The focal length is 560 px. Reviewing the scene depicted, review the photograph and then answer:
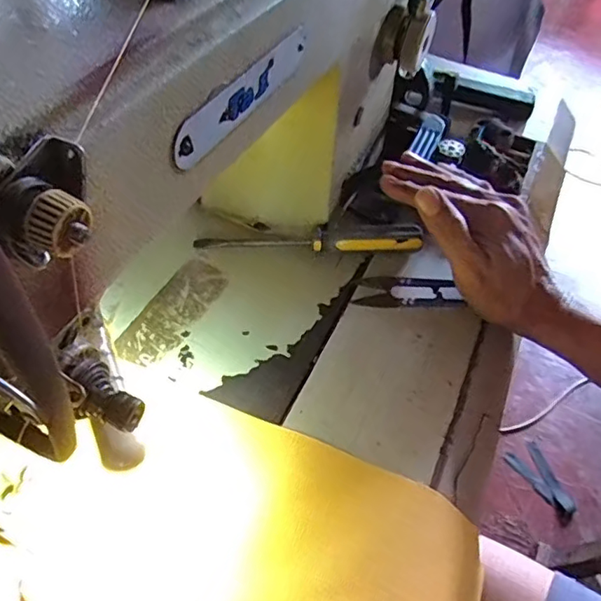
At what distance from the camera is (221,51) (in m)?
0.20

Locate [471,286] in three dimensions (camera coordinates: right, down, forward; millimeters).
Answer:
(112, -9, 366)

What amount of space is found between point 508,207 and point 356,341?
13.4cm

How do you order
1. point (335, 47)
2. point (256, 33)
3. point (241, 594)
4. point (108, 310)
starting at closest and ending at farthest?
point (256, 33) < point (241, 594) < point (335, 47) < point (108, 310)

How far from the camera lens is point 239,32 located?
213 mm

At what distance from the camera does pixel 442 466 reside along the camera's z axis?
32.6 cm

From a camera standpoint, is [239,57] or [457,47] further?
[457,47]

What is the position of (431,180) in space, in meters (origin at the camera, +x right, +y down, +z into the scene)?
(0.095, -0.087, 0.401)

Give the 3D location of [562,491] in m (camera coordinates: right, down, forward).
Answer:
(0.534, 0.390, 1.138)

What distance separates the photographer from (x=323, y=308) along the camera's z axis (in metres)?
0.40

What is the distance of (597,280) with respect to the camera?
1591 mm

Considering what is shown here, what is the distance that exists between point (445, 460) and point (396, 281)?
0.437 ft

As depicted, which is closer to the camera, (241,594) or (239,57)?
(239,57)

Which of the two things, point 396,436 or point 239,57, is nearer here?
point 239,57

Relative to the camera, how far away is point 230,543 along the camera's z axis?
0.928 ft

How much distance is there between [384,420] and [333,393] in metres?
0.04

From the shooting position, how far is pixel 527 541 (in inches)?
42.65

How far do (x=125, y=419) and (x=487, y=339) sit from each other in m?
0.27

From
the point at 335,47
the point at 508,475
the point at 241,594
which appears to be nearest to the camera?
the point at 241,594

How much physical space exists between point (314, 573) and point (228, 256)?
228 millimetres

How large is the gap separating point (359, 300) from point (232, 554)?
193 millimetres

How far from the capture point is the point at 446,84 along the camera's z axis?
52.7cm

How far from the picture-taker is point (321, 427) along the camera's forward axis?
1.094 ft
